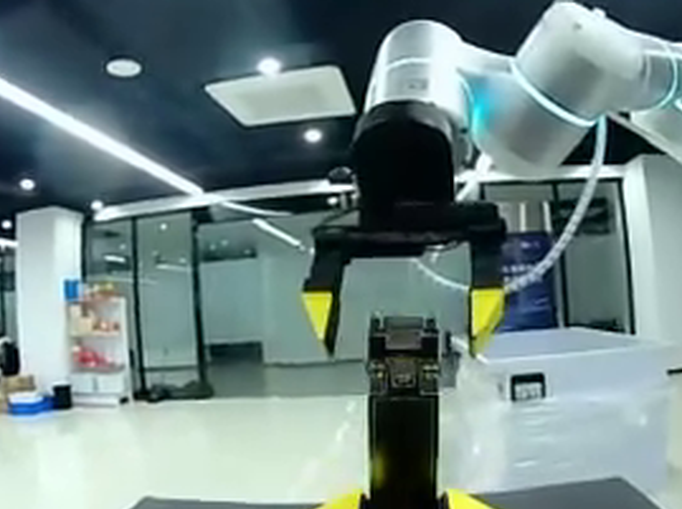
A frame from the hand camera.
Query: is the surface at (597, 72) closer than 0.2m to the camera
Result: nope
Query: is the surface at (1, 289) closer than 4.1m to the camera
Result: nope
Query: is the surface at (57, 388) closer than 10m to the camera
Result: yep
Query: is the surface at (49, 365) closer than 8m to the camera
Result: yep
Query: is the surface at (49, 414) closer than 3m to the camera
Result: nope
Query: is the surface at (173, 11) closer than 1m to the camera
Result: nope
